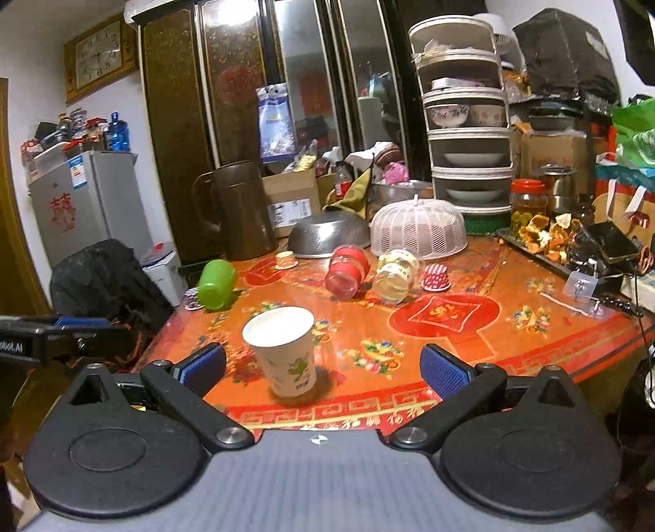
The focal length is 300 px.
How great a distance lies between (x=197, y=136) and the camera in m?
1.216

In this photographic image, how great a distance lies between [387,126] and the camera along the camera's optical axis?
1.306 m

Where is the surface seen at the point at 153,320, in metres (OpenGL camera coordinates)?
(-0.686, -0.189, -1.088)

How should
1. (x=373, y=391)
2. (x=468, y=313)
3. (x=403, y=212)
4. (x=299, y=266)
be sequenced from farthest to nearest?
(x=299, y=266)
(x=403, y=212)
(x=468, y=313)
(x=373, y=391)

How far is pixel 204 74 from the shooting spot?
1110mm

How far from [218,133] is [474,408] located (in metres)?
1.437

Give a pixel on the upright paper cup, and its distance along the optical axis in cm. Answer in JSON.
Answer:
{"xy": [285, 352], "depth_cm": 26.8}

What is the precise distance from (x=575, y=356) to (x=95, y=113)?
100.53 inches

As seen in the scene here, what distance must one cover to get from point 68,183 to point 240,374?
1.514 meters

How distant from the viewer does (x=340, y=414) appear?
277 mm

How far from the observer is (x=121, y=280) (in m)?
1.069

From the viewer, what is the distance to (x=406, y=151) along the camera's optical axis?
134.1 centimetres

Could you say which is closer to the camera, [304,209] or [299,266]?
[299,266]

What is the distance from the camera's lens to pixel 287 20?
106.6 cm

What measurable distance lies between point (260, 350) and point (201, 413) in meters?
0.211

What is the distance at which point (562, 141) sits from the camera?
27.21 inches

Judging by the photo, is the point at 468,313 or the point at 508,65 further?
the point at 508,65

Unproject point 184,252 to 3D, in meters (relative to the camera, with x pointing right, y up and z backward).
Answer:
(-0.695, 0.104, -1.411)
